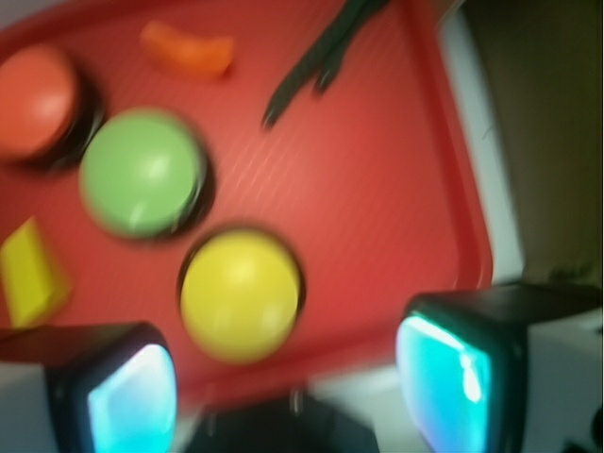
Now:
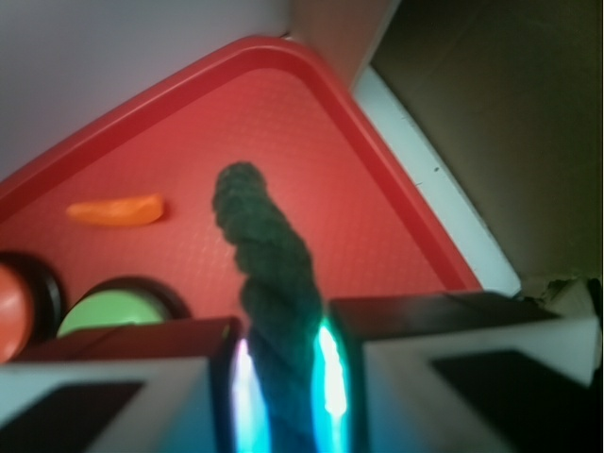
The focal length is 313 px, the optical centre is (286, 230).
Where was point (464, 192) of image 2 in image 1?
[505, 163]
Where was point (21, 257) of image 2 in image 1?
[78, 65]
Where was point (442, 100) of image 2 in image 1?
[517, 62]
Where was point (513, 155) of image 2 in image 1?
[566, 129]
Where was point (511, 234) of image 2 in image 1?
[535, 212]
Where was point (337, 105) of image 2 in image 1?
[421, 31]
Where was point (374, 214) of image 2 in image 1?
[417, 146]
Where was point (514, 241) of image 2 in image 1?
[535, 220]
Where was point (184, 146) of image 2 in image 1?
[265, 18]
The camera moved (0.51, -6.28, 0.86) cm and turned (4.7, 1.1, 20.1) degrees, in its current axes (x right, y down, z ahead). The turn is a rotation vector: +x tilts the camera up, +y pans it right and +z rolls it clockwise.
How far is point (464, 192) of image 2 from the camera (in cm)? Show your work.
In image 1: (505, 163)
Lens distortion: too large to triangulate
Depth ≈ 24.7 cm
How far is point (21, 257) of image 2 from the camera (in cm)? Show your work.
In image 1: (78, 65)
Lens distortion: too large to triangulate
Depth ≈ 21.1 cm
